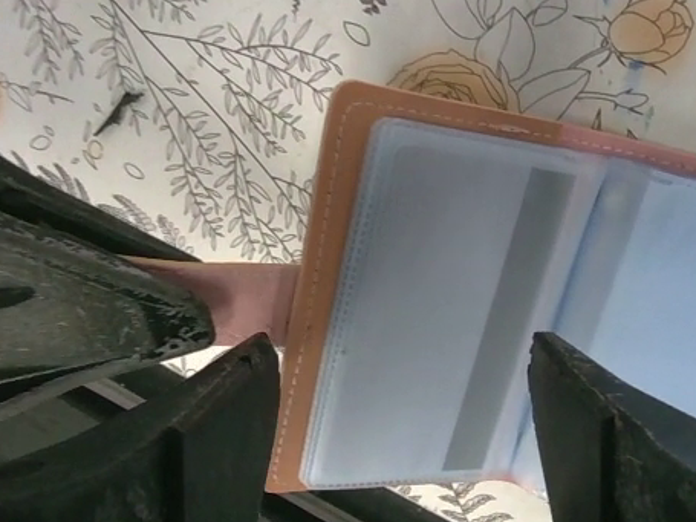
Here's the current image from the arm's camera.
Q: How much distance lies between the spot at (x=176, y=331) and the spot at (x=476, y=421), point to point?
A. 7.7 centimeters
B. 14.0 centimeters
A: A.
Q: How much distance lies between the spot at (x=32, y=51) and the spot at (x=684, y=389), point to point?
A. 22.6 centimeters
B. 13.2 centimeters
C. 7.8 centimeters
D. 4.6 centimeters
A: A.
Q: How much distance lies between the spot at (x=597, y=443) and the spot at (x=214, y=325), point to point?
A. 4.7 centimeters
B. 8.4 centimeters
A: B.
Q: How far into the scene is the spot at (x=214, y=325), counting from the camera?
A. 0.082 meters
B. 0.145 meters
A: B.
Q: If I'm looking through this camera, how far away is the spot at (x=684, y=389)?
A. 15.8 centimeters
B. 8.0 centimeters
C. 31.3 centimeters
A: A.
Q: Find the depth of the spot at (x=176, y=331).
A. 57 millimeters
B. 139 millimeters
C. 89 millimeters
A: B.
